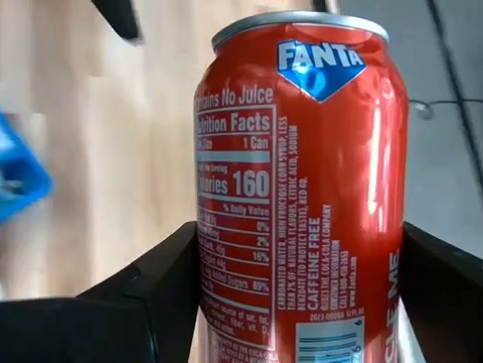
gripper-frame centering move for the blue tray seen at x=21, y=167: left: 0.261 m, down: 0.044 m
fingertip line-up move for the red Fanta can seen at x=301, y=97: left: 0.005 m, up: 0.048 m
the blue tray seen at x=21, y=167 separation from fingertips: 0.335 m
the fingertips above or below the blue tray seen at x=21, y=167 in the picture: below
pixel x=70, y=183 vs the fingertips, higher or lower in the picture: higher
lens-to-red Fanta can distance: 0.074 m
